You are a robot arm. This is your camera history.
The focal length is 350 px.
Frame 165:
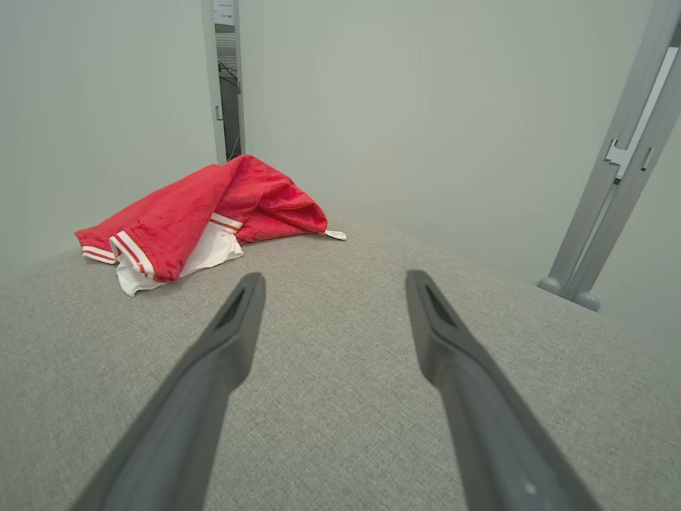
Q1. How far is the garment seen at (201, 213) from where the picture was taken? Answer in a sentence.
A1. Its depth is about 38.0 cm.

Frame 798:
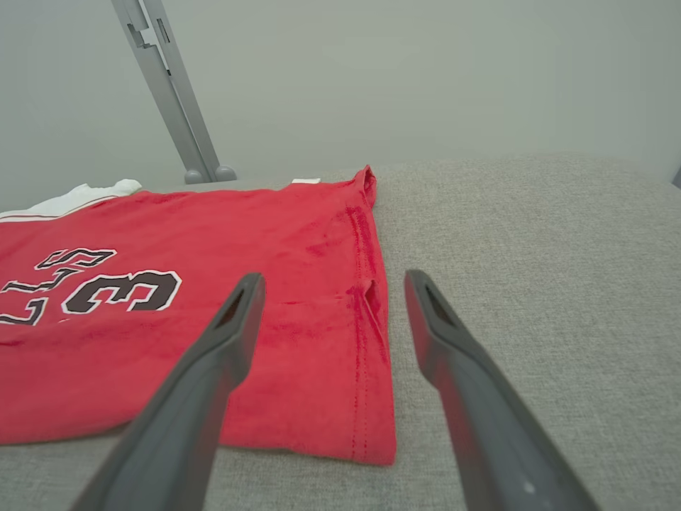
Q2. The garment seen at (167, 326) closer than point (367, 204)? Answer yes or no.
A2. yes

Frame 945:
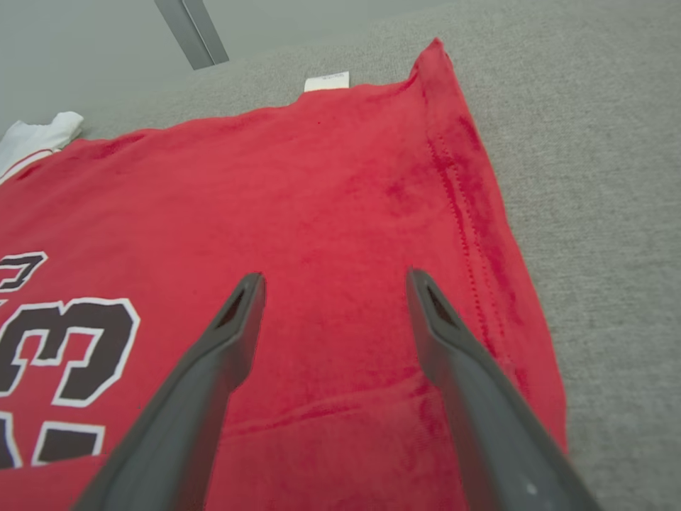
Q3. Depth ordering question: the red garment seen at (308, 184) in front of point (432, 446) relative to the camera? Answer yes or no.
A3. no

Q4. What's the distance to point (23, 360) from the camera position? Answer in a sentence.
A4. It's 14.2 cm away.

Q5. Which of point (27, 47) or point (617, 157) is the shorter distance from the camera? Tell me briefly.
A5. Looks like point (617, 157).

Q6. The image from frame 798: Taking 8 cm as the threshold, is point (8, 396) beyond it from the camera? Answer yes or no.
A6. yes

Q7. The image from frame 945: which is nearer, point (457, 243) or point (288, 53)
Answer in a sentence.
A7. Point (457, 243) is the nearer one.

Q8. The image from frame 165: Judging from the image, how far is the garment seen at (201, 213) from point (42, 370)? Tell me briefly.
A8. Roughly 20.1 cm in a straight line.

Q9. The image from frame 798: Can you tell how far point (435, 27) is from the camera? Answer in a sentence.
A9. It's roughly 54.9 cm from the lens.

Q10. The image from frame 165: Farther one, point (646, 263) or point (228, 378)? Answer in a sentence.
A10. Point (646, 263) is the more distant one.

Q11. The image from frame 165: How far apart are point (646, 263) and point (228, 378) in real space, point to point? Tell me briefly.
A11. Straight line: 73.5 cm.

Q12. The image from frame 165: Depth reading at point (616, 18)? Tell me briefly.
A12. Depth: 51.8 cm.

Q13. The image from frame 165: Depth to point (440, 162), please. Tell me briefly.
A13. About 77.1 cm.

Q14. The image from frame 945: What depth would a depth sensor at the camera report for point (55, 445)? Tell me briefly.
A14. Maybe 11.7 cm.

